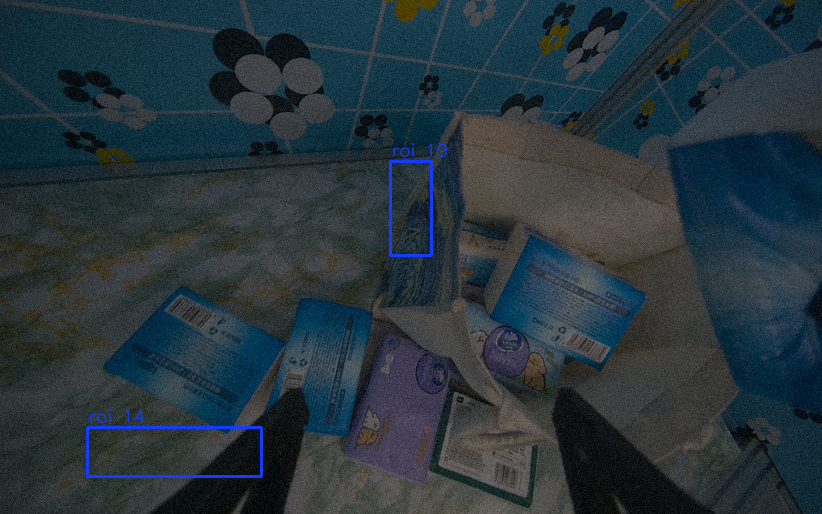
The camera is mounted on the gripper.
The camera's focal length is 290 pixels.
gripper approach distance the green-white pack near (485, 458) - 14 cm
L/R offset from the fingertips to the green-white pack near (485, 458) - right 8 cm
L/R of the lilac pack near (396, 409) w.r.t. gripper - left
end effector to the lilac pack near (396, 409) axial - 16 cm
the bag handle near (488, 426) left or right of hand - right
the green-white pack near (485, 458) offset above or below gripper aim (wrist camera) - down 30 cm
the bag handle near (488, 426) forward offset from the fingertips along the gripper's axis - 7 cm
